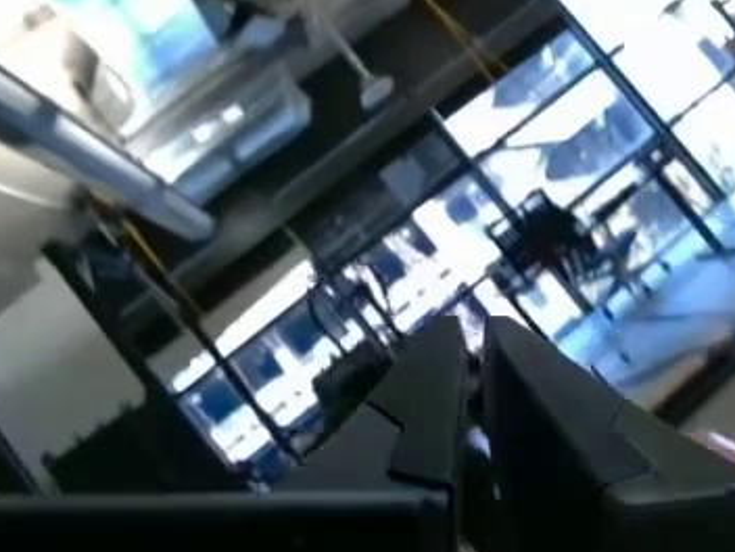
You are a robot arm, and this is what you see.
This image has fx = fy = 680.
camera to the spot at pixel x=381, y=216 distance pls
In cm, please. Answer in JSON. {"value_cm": 293.5}
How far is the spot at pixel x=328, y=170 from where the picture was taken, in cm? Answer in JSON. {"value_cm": 288.3}
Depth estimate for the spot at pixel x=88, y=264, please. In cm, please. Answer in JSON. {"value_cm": 255.7}
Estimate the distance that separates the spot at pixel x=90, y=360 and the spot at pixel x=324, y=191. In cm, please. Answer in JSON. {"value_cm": 110.3}
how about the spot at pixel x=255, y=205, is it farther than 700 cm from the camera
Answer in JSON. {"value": false}
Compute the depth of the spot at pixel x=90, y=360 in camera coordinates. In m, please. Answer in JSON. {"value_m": 2.511}
